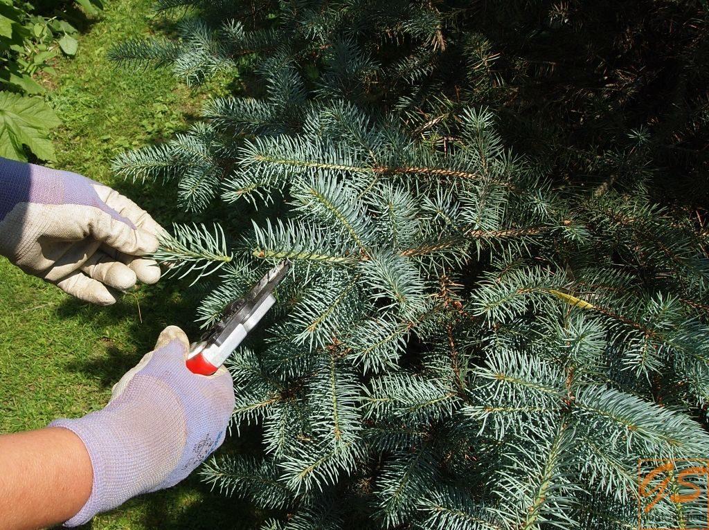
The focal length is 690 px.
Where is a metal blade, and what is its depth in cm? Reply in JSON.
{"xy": [248, 303], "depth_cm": 52.9}
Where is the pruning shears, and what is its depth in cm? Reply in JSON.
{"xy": [236, 323], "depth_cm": 53.1}
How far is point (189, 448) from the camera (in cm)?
54.6
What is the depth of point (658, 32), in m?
0.597
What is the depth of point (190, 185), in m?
0.660
